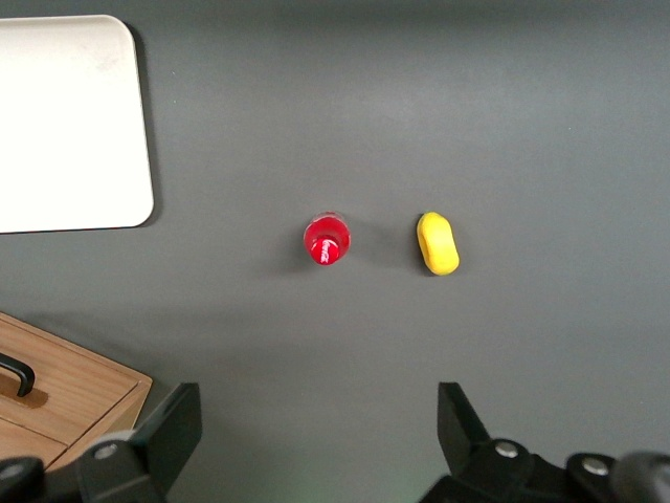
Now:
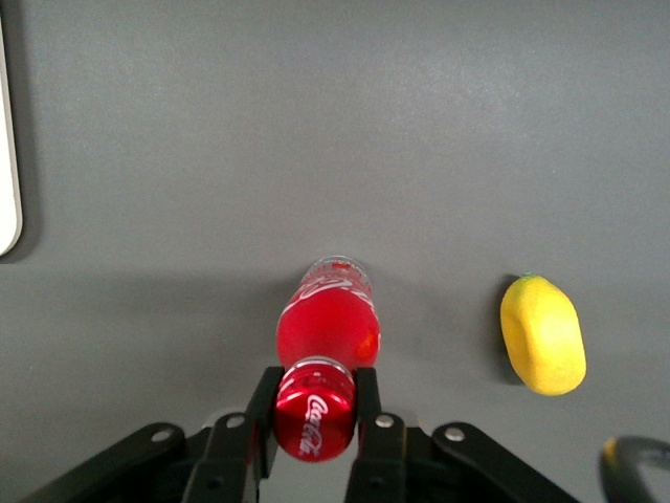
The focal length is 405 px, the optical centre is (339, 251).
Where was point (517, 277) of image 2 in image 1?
[425, 214]
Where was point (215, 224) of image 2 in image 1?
[258, 197]
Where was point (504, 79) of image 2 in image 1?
[407, 107]
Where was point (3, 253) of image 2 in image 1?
[144, 220]
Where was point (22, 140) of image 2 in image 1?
[151, 159]
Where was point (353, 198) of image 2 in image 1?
[332, 177]
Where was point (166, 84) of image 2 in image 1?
[228, 123]
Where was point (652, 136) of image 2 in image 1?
[491, 133]
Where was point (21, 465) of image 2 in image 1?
[157, 342]
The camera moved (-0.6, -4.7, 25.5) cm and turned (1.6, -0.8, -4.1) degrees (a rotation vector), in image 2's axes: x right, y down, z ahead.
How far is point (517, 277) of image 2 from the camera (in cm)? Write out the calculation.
In image 1: (425, 214)
Lens distortion: small
Without the rotation = (425, 214) rotated by (-1.6, 0.8, 4.1) degrees = (433, 232)
Shift in x = 433 - 517 = -84 px
Pixels from centre = 433 - 339 = 94 px
Depth = (focal length * move right - pixels from centre * move ahead) / shift = (405 * (-0.6) - 94 * 25.5) / (-84) = (-243 - 2397) / (-84) = -2640 / (-84) = 31.4 cm
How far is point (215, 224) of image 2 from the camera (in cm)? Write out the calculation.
In image 1: (258, 197)
Lens distortion: small
Without the rotation = (258, 197) rotated by (-1.6, 0.8, 4.1) degrees = (268, 203)
Shift in x = 268 - 215 = 53 px
Pixels from centre = 268 - 339 = -71 px
Depth = (focal length * move right - pixels from centre * move ahead) / shift = (405 * (-0.6) - (-71) * 25.5) / 53 = (-243 - (-1810.5)) / 53 = 1567.5 / 53 = 29.6 cm
